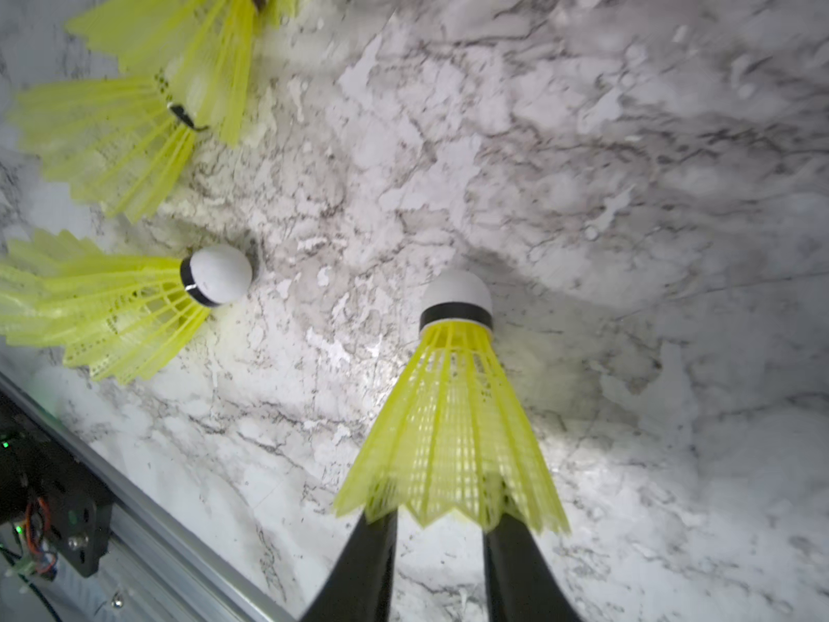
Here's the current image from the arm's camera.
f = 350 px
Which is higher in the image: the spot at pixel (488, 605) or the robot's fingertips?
the robot's fingertips
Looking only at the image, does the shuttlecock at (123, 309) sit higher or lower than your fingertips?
higher
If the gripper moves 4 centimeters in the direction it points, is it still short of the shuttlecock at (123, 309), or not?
yes
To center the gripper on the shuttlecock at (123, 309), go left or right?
left
